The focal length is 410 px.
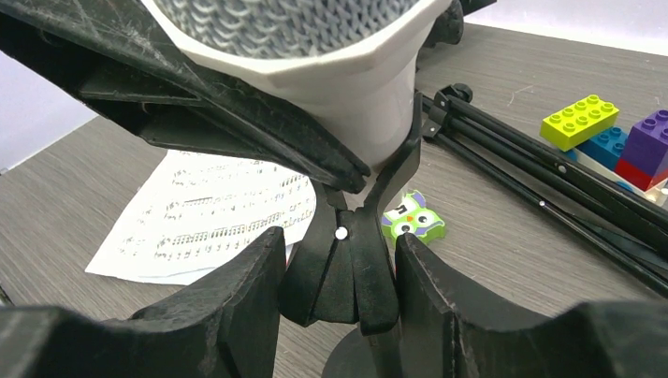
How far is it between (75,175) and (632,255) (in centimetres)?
63.3

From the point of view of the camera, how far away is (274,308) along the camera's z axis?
4.75 inches

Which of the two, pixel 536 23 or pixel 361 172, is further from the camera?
pixel 536 23

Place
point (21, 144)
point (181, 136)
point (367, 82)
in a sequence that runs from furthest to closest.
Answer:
1. point (21, 144)
2. point (181, 136)
3. point (367, 82)

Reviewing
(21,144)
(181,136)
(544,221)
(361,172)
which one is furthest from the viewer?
(21,144)

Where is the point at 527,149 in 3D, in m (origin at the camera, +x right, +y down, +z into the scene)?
(0.180, -0.037, 0.370)

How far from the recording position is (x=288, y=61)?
0.06 m

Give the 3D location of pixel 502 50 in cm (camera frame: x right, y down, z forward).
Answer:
(24.9, -20.3, 58.5)

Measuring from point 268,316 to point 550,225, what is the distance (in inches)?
13.21

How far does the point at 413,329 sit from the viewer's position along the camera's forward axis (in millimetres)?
107

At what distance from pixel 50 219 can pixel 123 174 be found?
9.7 centimetres

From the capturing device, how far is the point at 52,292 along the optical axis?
41.8 centimetres

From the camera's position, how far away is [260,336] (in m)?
0.10

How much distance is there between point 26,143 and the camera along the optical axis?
0.67m

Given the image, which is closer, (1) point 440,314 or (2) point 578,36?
(1) point 440,314

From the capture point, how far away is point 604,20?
1.816ft

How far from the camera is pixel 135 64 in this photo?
7.8 centimetres

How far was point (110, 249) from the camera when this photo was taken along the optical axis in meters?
0.44

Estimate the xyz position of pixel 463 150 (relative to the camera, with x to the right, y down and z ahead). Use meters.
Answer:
(0.138, -0.041, 0.427)

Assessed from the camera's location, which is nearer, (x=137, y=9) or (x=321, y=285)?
(x=137, y=9)

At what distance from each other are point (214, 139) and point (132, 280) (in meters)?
0.35

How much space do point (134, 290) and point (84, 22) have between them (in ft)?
1.25

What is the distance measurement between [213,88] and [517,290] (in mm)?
324
